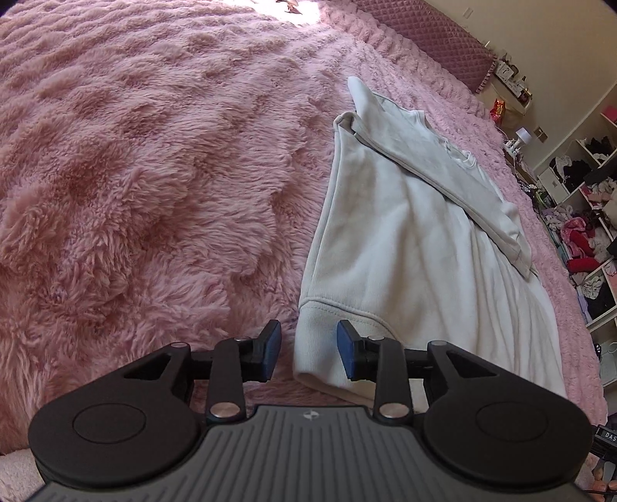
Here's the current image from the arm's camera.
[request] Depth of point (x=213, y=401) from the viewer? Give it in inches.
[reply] The camera is 2.5 in from point (x=213, y=401).
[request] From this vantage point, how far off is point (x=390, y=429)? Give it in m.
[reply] Looks like 0.054 m.
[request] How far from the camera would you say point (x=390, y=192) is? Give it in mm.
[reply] Approximately 306 mm.
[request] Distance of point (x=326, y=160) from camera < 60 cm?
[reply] Yes.
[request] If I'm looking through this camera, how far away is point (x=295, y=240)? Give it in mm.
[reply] About 196 mm.
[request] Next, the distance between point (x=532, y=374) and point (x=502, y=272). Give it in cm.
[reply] Estimated: 16.0 cm.
